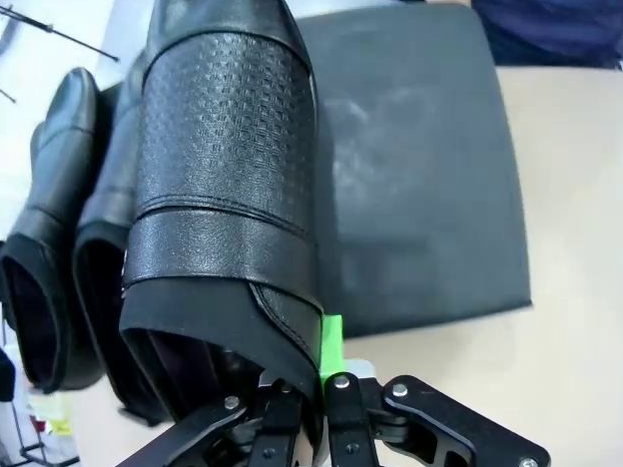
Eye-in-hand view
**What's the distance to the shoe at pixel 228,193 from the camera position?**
107 millimetres.

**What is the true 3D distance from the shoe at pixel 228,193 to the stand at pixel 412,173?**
176 millimetres.

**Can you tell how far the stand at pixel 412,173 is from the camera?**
250 millimetres.

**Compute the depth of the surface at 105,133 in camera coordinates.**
258 millimetres.

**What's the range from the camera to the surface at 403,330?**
258 millimetres.

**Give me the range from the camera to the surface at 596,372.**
271 millimetres.

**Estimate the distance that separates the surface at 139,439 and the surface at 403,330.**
319 millimetres.

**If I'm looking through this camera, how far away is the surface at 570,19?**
285 millimetres.

